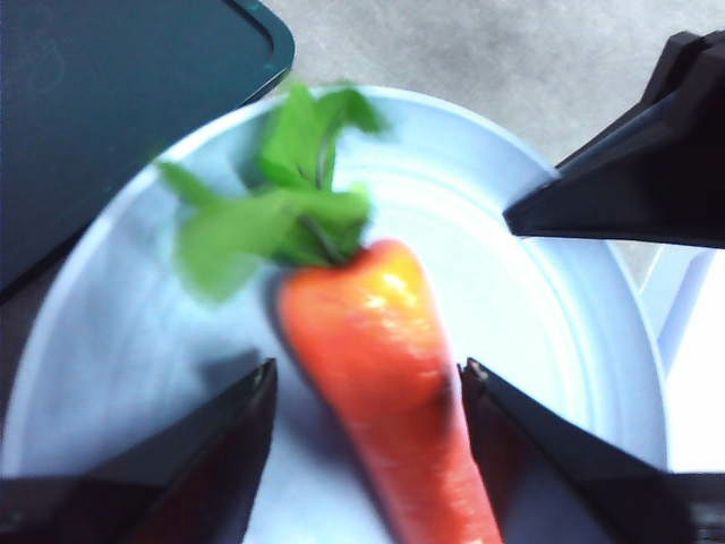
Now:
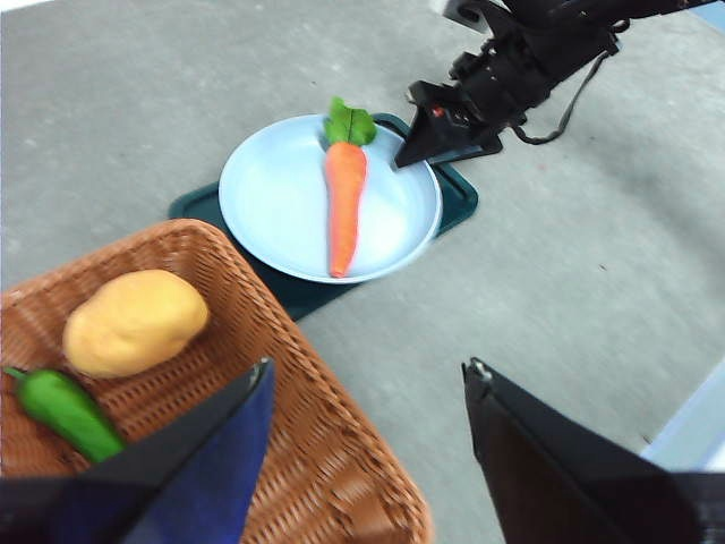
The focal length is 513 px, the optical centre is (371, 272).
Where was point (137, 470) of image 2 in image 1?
on the gripper
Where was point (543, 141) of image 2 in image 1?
out of view
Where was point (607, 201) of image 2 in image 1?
[488, 38]
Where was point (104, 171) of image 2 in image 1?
out of view
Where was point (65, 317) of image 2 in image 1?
out of view
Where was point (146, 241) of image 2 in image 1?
out of view
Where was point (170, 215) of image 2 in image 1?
out of view
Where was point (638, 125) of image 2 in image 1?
out of view
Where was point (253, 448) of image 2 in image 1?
on the gripper
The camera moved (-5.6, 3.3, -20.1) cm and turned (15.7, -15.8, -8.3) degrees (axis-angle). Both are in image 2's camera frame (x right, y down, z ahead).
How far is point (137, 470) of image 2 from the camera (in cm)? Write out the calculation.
Match in image 1: it moves with the camera, so can't triangulate
Depth by eye ≈ 8.0 cm
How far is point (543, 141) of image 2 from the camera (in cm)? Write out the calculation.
Match in image 1: out of view, so can't triangulate
Depth by eye ≈ 59.5 cm
